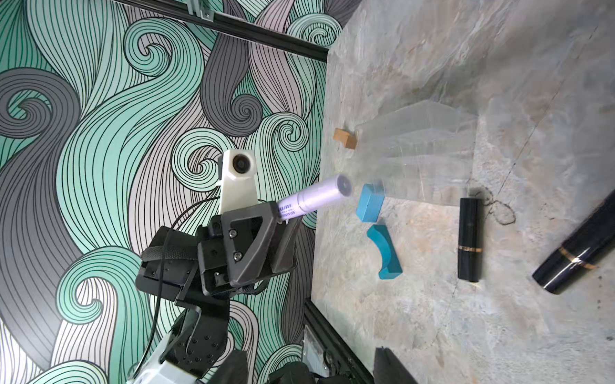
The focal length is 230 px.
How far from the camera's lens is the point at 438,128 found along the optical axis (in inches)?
11.27

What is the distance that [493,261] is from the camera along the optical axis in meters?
0.224

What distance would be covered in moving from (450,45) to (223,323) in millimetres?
422

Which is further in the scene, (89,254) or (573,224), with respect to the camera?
(89,254)

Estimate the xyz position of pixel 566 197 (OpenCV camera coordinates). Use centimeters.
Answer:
(19.7, 0.4, 17.6)

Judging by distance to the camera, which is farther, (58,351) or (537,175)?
(58,351)

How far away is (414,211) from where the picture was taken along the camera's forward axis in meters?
0.317

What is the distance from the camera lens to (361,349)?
0.430 meters

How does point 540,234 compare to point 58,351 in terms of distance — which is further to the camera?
point 58,351

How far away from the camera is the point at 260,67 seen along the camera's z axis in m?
0.655

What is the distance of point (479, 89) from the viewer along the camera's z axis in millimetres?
240

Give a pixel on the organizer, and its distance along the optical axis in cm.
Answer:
(417,153), 31.6 cm

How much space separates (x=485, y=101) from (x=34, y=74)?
834 mm

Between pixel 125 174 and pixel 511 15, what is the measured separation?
0.718m

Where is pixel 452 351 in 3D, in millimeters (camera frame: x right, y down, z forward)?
(161, 165, 262)

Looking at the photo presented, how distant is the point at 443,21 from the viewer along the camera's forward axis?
0.283 m

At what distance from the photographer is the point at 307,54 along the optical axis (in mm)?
676

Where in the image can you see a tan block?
(346,139)

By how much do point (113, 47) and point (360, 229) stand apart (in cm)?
69.6
